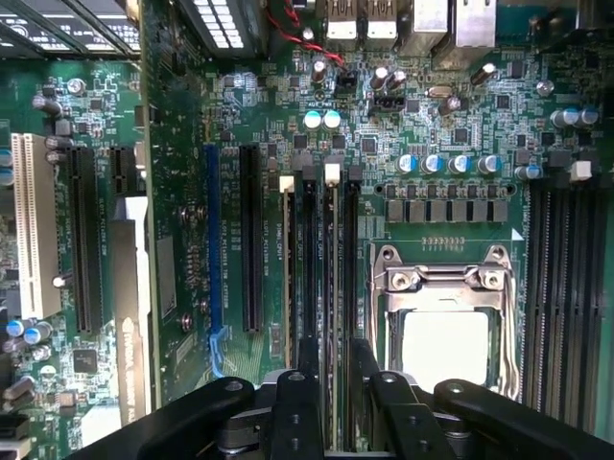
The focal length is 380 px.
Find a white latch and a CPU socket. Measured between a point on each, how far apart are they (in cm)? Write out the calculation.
White latch: pixel (332, 175), depth ≈ 16.9 cm
CPU socket: pixel (443, 330), depth ≈ 18.6 cm
Difference across the image ≈ 9.3 cm
Depth difference = 18.6 − 16.9 = 1.7 cm
Distance = √(difference across the image² + depth difference²) = √(9.3² + 1.7²) = 9.5 cm
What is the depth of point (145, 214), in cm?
11.9
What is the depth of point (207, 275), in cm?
17.7
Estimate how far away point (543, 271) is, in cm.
19.1
